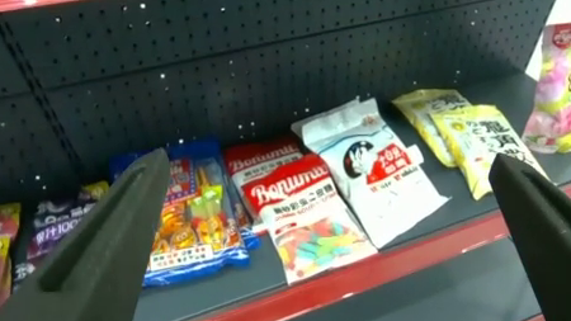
Q1. From the camera's point of view, how much farther is the surface at (399,315) than the surface at (424,28)? Answer in inches. Tell me briefly.
A1. Close to 6.8in.

Q2. What's the z-distance of the surface at (149,55) from the camera? Answer in inches. Tell me briefly.
A2. Maybe 23.0in.

Q3. Quick one: depth of the surface at (212,216)? Answer in inches. Tell me briefly.
A3. It's roughly 21.7in from the lens.

Q4. What's the distance from my viewpoint to the surface at (152,37)? Answer in inches. Tell me briefly.
A4. The depth is 22.6in.

